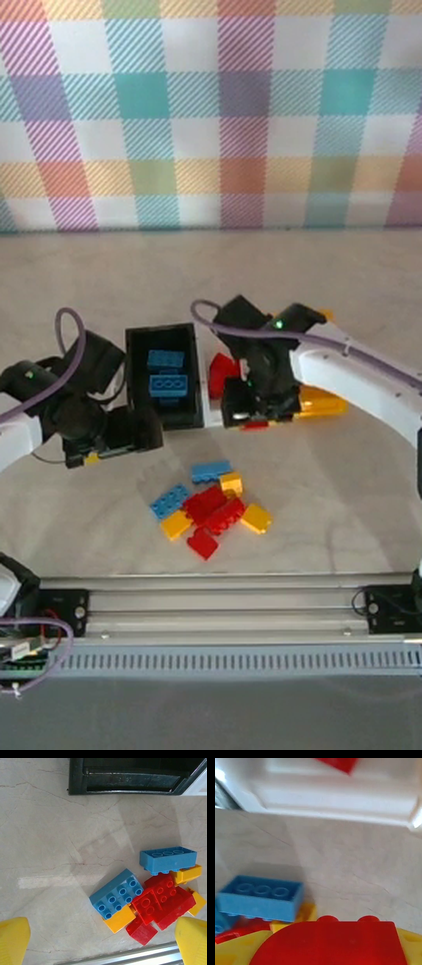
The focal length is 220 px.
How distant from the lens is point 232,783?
4.67 inches

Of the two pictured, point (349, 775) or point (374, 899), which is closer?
point (349, 775)

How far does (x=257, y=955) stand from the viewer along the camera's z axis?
2.67 inches

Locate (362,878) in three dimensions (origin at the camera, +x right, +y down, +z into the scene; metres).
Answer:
(0.037, 0.015, 0.187)

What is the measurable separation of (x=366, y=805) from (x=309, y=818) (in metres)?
0.06

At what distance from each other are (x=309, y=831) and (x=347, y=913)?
0.269 feet

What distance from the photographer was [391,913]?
195 mm

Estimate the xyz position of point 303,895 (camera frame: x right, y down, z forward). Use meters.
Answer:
(-0.013, 0.030, 0.203)

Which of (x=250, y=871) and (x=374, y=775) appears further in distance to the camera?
(x=250, y=871)

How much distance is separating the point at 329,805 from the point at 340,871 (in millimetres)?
72

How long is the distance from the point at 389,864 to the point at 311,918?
80mm

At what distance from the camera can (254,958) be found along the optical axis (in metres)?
0.07

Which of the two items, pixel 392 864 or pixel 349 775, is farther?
pixel 392 864

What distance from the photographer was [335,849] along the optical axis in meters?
0.18

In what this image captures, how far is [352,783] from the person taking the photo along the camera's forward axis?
0.411 ft

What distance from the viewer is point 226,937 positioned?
213 millimetres

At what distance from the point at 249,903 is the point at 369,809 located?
0.12 meters

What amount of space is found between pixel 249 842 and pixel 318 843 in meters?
0.06

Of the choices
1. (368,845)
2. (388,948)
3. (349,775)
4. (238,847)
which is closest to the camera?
(388,948)

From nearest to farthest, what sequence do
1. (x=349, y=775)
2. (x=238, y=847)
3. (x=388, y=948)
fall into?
(x=388, y=948) → (x=349, y=775) → (x=238, y=847)

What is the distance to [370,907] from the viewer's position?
0.644 feet

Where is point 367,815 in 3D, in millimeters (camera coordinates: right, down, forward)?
(29, -28, 132)

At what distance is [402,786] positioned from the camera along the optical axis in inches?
5.93
